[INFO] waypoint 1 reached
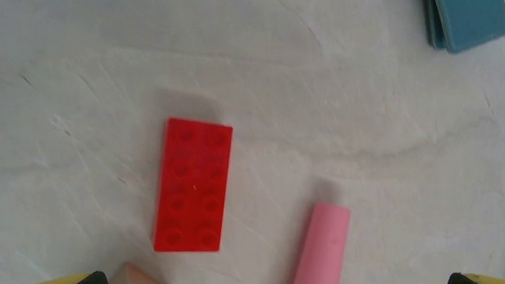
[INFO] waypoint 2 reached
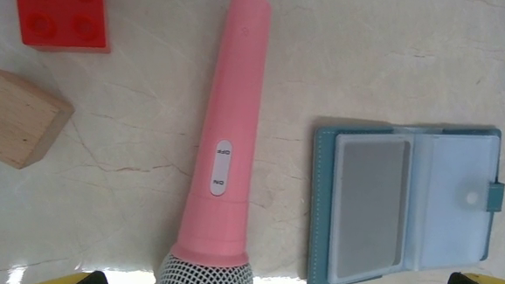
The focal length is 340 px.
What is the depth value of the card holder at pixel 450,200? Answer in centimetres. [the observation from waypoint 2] The camera is 23.8 centimetres from the card holder at pixel 450,200.
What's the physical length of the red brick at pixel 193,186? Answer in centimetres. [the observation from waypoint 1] close to 6.3 centimetres
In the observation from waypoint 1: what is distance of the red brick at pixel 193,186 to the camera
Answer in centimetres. Around 16.3 centimetres.
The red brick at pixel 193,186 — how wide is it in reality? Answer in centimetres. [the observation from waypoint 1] It's about 3.1 centimetres across.
